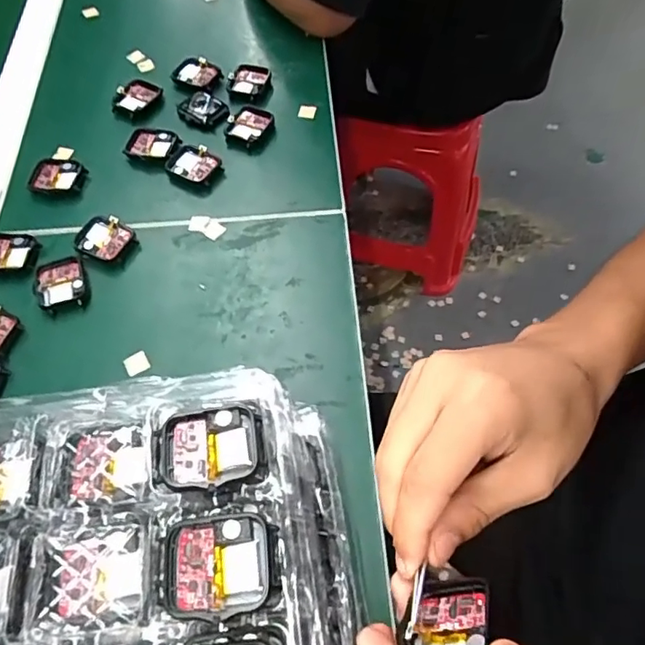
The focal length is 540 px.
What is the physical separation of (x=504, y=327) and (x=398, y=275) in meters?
0.28

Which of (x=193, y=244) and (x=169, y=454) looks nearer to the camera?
(x=169, y=454)

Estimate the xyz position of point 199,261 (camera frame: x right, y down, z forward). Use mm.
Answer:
(-99, -49, 438)

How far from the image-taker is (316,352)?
0.40m

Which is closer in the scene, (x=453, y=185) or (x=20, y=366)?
(x=20, y=366)

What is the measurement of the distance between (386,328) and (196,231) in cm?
85.1

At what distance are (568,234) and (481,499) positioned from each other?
1350 millimetres

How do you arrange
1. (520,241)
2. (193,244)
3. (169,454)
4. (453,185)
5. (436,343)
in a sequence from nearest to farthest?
1. (169,454)
2. (193,244)
3. (453,185)
4. (436,343)
5. (520,241)

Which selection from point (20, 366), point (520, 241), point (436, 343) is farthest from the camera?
point (520, 241)

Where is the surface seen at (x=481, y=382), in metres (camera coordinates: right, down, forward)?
(0.065, 0.025, 0.222)

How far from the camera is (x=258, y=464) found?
0.805 ft

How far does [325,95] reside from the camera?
53.1 centimetres

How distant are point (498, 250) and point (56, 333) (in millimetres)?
1181

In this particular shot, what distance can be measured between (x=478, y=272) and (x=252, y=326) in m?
1.04

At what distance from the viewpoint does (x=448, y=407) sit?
0.734 ft

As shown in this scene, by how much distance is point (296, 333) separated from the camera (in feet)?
1.33

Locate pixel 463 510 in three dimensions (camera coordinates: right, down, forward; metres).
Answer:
(0.060, 0.080, 0.231)

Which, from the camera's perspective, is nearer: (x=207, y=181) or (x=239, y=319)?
(x=239, y=319)

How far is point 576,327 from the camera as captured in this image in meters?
0.30

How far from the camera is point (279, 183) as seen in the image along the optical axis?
1.579 ft

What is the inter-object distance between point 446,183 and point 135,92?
688 mm

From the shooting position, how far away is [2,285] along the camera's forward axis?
42.2 cm

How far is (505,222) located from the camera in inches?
56.09
